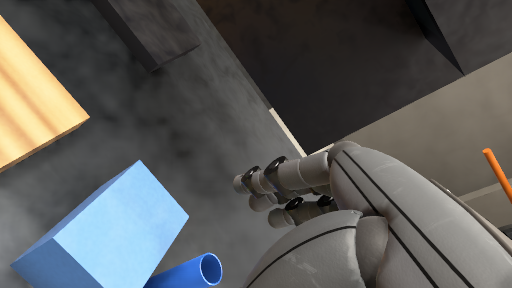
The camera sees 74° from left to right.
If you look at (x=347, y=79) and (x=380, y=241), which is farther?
(x=347, y=79)

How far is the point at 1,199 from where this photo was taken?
0.330 metres

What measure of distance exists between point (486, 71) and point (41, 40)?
4.291 meters

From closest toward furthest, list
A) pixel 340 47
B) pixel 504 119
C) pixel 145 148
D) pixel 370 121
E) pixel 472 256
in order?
pixel 472 256, pixel 145 148, pixel 340 47, pixel 370 121, pixel 504 119

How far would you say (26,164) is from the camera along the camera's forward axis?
0.364 meters

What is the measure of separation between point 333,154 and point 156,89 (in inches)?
20.88

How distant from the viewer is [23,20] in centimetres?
44.4

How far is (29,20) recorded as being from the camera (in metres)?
0.452

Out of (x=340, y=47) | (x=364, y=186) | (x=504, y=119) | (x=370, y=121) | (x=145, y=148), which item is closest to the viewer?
(x=364, y=186)

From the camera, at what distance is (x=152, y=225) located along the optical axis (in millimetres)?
358

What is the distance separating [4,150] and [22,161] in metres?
0.041

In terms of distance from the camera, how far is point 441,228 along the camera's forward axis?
68 millimetres

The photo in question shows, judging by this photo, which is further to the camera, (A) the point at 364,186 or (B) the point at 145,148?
(B) the point at 145,148

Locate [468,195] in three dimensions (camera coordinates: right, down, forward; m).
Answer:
(2.623, 0.636, 4.162)

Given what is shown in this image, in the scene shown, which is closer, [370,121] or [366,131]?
[370,121]

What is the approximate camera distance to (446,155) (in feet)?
13.698

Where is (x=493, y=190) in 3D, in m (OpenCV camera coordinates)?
(2.808, 0.550, 3.986)

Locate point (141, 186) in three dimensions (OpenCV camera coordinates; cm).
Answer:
(-12.6, 4.7, 37.0)

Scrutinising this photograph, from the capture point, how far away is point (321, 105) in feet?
2.022

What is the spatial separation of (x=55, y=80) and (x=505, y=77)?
4.406 metres

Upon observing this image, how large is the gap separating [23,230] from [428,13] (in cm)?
46.0

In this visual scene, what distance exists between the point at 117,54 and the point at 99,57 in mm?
41

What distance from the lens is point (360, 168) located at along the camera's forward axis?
0.098m
